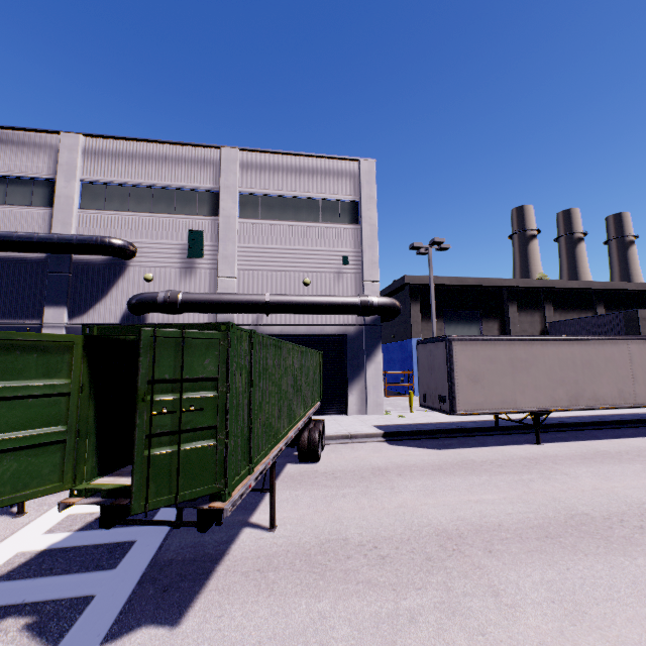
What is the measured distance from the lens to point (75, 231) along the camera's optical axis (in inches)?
647

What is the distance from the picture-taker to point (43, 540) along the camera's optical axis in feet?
19.2

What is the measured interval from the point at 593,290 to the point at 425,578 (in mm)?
39280

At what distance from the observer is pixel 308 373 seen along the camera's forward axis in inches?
432

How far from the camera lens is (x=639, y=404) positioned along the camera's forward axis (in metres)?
12.6

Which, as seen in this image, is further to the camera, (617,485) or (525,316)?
(525,316)

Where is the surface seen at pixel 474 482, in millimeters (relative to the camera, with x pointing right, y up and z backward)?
(3913, -4121, -8320)

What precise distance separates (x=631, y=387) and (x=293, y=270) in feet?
51.7

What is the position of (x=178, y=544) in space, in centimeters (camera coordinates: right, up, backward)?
(-254, -388, -566)

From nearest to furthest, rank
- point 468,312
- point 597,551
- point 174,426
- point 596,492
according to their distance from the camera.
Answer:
point 174,426 → point 597,551 → point 596,492 → point 468,312

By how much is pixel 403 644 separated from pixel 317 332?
1462cm

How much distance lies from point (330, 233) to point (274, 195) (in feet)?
12.8

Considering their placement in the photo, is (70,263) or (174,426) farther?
(70,263)

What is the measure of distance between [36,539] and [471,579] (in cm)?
747

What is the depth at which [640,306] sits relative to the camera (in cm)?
3394

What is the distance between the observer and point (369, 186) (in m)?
19.2

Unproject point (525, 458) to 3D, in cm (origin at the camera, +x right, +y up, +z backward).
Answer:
(646, -433, -1030)

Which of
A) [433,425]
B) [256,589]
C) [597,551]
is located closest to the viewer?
[256,589]

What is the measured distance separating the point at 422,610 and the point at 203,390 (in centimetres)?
391

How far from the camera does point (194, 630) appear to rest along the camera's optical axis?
383 centimetres

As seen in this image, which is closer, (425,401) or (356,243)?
(425,401)

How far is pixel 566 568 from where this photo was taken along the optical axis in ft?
15.9

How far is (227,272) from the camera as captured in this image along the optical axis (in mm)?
17250
